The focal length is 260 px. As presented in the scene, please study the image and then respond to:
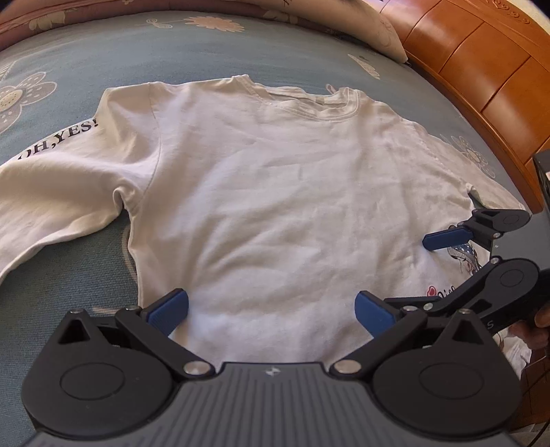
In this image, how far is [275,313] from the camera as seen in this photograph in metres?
0.155

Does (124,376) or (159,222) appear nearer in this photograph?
(124,376)

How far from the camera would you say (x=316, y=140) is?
0.269 meters

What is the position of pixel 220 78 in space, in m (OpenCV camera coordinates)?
(-0.067, -0.202, 0.288)

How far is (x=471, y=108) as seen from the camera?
2.166ft

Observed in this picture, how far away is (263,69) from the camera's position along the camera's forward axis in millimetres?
339

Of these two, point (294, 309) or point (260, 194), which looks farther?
point (260, 194)

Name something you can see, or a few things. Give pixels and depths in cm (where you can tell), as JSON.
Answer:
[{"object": "blue floral bedspread", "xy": [69, 51]}, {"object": "white long-sleeve shirt", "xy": [275, 192], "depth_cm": 20.7}]

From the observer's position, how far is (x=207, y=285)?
0.150 meters

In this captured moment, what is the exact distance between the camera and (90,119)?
0.613ft

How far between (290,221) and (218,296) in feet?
0.266

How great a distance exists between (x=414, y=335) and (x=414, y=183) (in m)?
0.266

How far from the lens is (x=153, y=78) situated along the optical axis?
0.250 metres

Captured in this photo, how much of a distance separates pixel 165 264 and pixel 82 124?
17.4 centimetres

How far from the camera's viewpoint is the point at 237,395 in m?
0.050

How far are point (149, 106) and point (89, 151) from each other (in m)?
0.078

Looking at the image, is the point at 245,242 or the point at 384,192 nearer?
the point at 245,242

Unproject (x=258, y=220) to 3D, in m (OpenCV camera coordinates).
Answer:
(-0.009, -0.009, 0.187)
